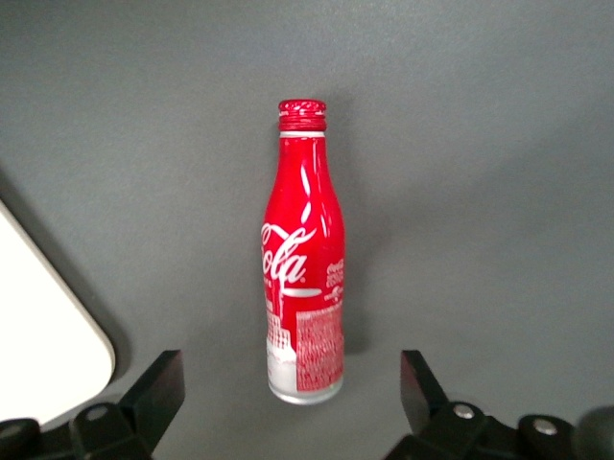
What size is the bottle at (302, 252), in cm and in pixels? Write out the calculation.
Physical size ≈ 18.3 cm
Opposite edges: (302, 100), (302, 403)
Size in the image = 403 − 100 = 303 px
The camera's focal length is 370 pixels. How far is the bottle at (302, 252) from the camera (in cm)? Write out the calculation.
Depth = focal length × physical size / size in the image = 370 × 18.3 / 303 = 22.3 cm
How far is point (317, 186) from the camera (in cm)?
21.1
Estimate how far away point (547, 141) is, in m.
0.246
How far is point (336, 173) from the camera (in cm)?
25.0
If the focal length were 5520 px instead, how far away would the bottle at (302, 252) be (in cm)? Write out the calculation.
Depth = focal length × physical size / size in the image = 5520 × 18.3 / 303 = 333.4 cm
